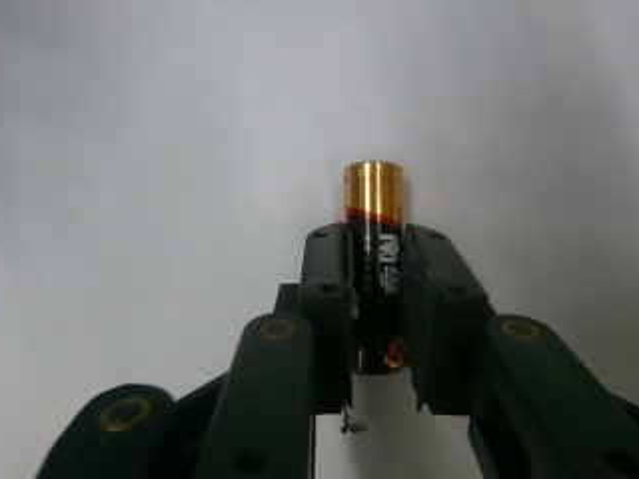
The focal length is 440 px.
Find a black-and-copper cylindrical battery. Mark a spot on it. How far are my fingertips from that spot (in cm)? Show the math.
Where the fingertips would meet: at (365, 264), depth ≈ 11.2 cm
Black-and-copper cylindrical battery: at (370, 176), depth ≈ 9.2 cm
Forward = object depth - fingertip depth = 9.2 - 11.2 = -2.0 cm
Right of the fingertips ≈ 0.0 cm
Down from the fingertips ≈ -2.0 cm
Total distance = √(forward² + right² + down²) = √((-2.0)² + 0.0² + (-2.0)²) = 2.8 cm
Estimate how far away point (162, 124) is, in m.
0.12
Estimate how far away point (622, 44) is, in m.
0.12
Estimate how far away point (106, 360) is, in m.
0.12
